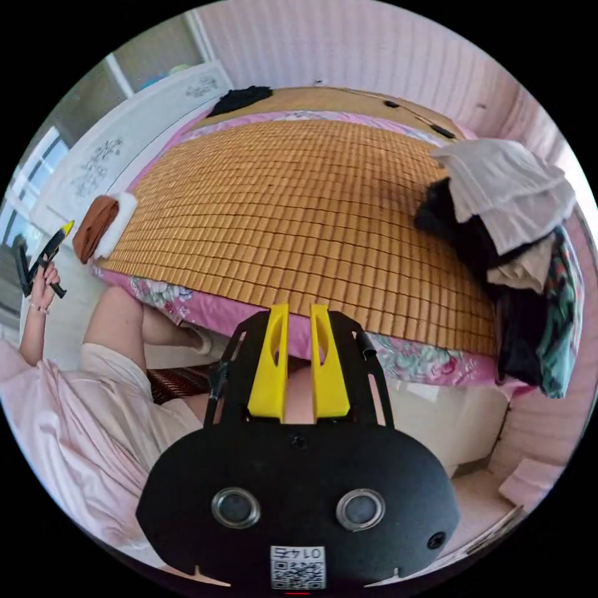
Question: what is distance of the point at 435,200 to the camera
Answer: 28.9 centimeters, roughly.

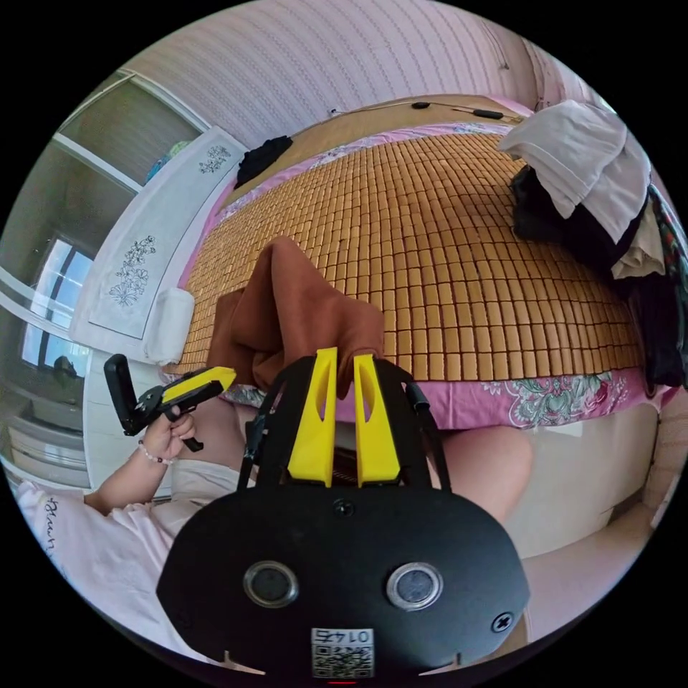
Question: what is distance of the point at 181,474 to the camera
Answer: 28.3 centimeters, roughly.

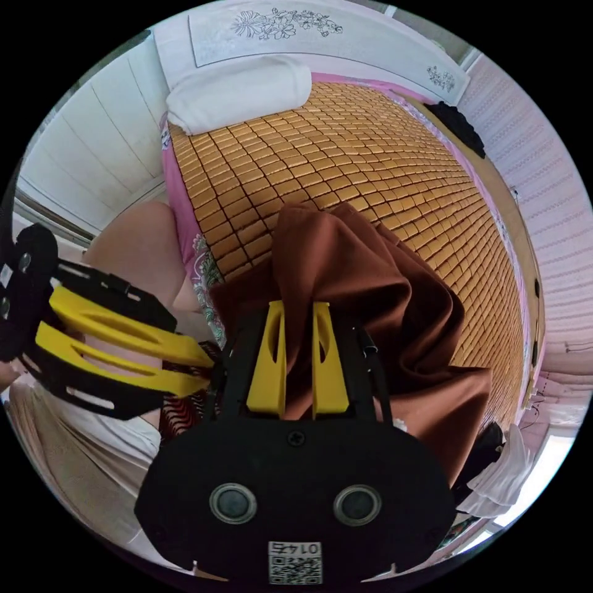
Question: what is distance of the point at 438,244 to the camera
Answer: 23.6 centimeters, roughly.

